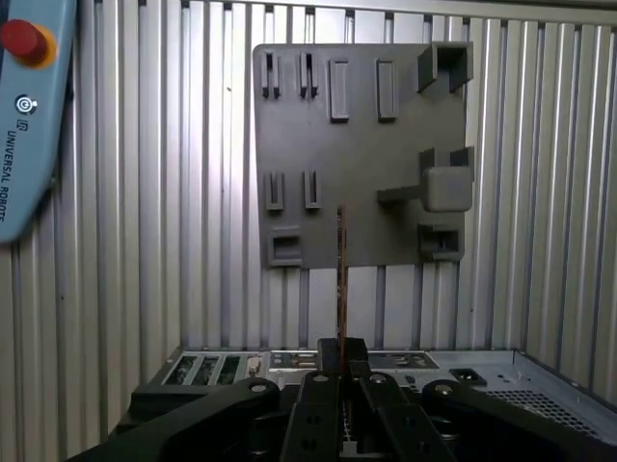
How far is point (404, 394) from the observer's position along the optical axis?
11.4cm

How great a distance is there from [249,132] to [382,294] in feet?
0.688

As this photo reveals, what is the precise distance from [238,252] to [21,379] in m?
0.248

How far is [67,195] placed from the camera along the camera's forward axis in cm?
35.9

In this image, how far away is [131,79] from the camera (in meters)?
0.357

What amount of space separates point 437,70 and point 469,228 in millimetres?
158

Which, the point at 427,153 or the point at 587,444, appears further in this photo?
the point at 427,153

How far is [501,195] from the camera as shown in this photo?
39.1cm

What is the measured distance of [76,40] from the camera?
351 millimetres

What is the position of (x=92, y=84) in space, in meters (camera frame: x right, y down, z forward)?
(-0.204, -0.142, 0.354)

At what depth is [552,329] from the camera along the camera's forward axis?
404mm

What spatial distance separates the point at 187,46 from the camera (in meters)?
0.361

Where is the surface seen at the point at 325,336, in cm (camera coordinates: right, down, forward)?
(1.6, 10.3, 38.7)

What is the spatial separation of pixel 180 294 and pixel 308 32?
11.20 inches

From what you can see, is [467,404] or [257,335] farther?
[257,335]

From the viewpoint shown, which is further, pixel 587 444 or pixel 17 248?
pixel 17 248

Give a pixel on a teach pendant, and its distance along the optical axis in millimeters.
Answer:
(30, 115), 322 millimeters

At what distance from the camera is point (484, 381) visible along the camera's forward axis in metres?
0.348
